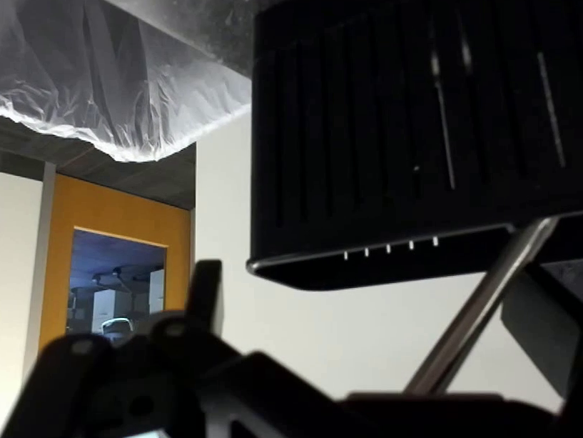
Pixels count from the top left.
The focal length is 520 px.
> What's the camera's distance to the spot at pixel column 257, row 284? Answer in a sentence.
The camera's distance to the spot at pixel column 257, row 284 comes out to 89.3 centimeters.
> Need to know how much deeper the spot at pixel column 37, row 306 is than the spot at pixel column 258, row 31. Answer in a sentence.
Compared with the spot at pixel column 258, row 31, the spot at pixel column 37, row 306 is farther from the lens by 208.8 centimeters.
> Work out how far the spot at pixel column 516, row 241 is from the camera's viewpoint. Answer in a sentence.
The spot at pixel column 516, row 241 is at a depth of 15.5 centimeters.
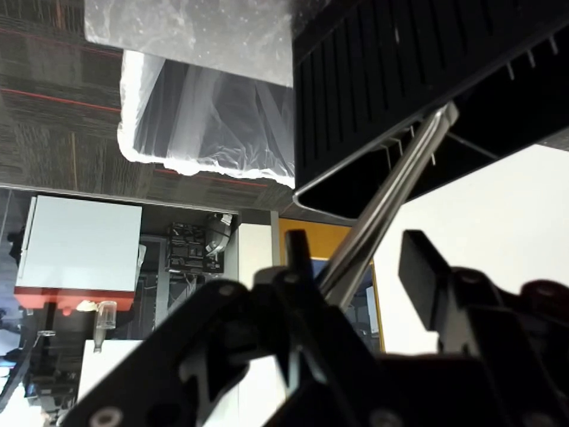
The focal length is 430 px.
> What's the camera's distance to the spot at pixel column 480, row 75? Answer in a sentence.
The camera's distance to the spot at pixel column 480, row 75 comes out to 16.0 centimeters.
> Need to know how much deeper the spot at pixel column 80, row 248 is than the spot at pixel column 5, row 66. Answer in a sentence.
Compared with the spot at pixel column 5, row 66, the spot at pixel column 80, row 248 is farther from the lens by 83.7 centimeters.
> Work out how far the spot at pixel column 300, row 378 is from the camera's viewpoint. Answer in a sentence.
The spot at pixel column 300, row 378 is at a depth of 10.2 centimeters.
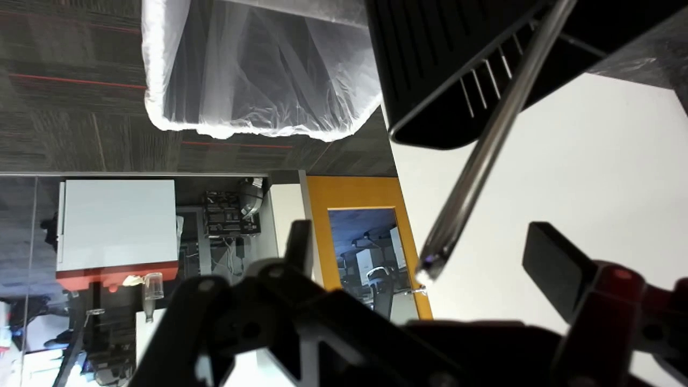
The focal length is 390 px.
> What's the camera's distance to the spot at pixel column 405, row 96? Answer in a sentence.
The camera's distance to the spot at pixel column 405, row 96 comes out to 21.0 centimeters.
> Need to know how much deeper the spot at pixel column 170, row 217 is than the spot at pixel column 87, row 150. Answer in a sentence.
Compared with the spot at pixel column 87, row 150, the spot at pixel column 170, row 217 is farther from the lens by 32.5 centimeters.
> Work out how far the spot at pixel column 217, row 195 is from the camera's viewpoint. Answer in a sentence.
The spot at pixel column 217, row 195 is at a depth of 286.6 centimeters.
